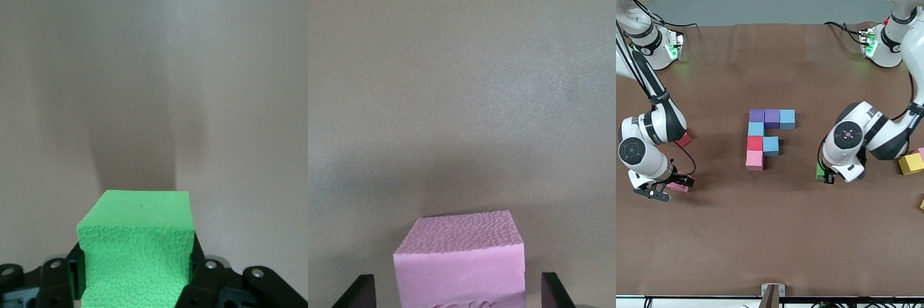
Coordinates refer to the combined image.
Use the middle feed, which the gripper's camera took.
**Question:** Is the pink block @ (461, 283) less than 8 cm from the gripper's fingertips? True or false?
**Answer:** true

